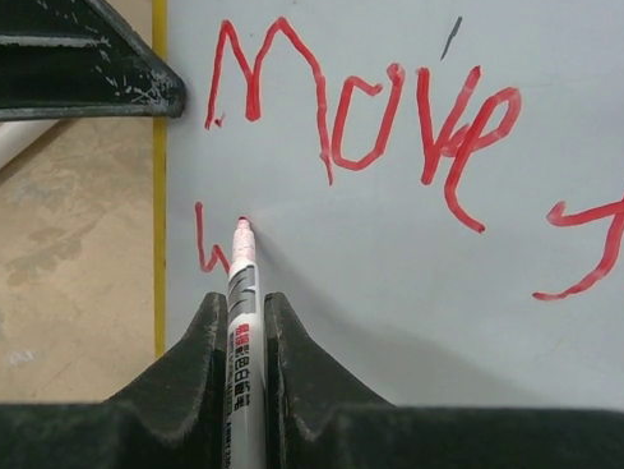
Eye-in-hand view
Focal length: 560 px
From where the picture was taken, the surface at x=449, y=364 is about 193 mm away.
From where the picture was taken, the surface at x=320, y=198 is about 190 mm away.
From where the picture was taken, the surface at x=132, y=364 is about 332 mm away.
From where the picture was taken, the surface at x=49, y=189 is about 416 mm away.
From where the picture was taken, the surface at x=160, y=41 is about 193 mm away.
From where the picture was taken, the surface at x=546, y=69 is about 142 mm away.
